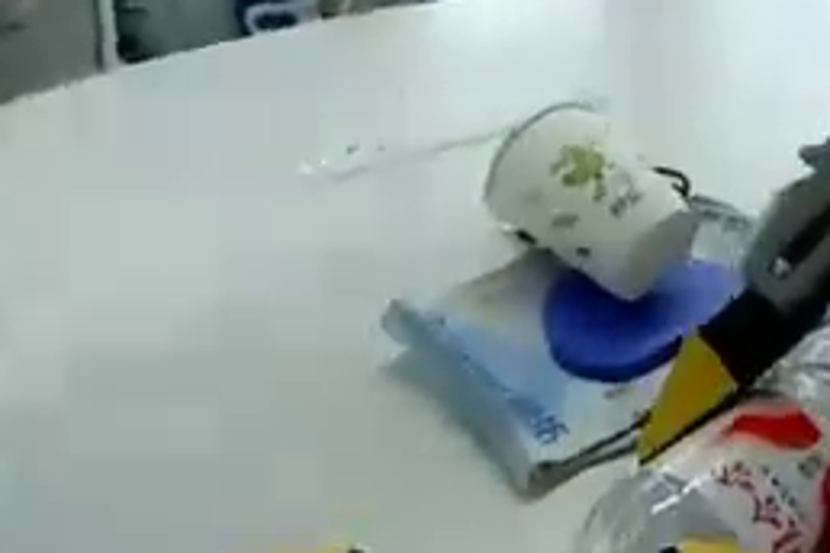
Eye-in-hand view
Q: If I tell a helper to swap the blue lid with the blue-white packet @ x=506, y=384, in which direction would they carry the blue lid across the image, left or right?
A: left
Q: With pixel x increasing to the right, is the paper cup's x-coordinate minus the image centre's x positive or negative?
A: positive
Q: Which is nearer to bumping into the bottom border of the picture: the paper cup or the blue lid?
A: the blue lid
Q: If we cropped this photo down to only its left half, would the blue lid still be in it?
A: no
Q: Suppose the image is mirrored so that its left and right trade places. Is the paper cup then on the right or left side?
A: left
